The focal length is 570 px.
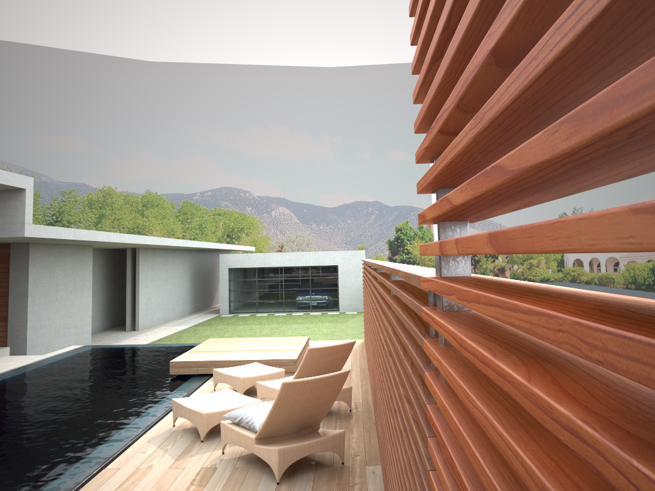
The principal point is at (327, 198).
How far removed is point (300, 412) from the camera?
4832 millimetres

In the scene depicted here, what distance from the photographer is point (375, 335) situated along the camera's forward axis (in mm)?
5338

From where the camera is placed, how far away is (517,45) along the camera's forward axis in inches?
27.6

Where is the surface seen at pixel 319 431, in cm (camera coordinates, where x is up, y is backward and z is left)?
(-212, -513, 7)

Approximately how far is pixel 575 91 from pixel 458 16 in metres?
0.47

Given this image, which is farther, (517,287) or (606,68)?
(517,287)

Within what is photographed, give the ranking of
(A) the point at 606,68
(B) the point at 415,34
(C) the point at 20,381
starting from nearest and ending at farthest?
(A) the point at 606,68 → (B) the point at 415,34 → (C) the point at 20,381

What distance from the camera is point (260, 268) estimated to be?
86.5ft

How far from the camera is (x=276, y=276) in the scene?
26.3m

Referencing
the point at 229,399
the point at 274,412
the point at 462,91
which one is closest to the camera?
the point at 462,91

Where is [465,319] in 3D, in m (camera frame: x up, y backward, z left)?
(-0.26, -1.23, -0.30)

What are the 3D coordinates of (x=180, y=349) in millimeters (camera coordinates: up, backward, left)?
(-3128, -11680, 3046)

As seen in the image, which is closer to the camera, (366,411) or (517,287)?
(517,287)

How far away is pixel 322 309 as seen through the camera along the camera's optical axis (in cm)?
2608

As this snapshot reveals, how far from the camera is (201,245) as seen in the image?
2331cm

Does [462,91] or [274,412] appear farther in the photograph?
[274,412]

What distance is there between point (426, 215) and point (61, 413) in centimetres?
700

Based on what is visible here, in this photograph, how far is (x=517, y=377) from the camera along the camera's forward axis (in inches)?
25.6

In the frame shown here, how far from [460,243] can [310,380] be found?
396cm

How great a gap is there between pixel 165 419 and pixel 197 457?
1466 mm

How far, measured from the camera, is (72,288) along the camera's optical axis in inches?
613

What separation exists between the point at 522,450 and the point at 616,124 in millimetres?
434

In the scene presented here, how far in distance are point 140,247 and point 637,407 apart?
2086cm
